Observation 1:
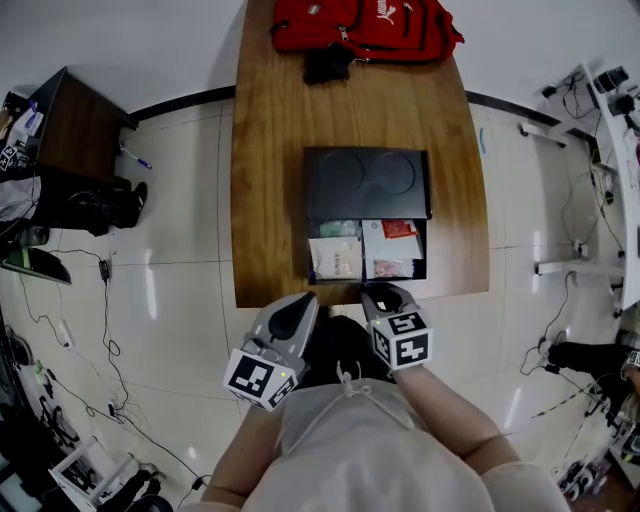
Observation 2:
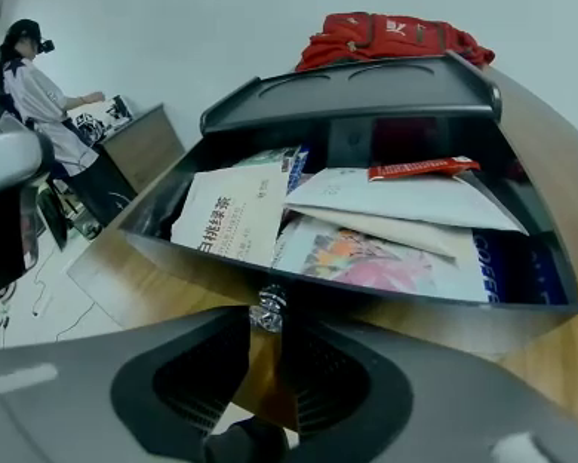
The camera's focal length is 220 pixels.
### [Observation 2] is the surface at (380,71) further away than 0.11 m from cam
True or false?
True

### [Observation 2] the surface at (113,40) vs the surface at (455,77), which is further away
The surface at (113,40)

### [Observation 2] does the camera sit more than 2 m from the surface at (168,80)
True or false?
False

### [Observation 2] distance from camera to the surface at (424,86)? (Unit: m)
0.142 m

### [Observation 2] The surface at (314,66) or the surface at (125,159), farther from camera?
The surface at (125,159)

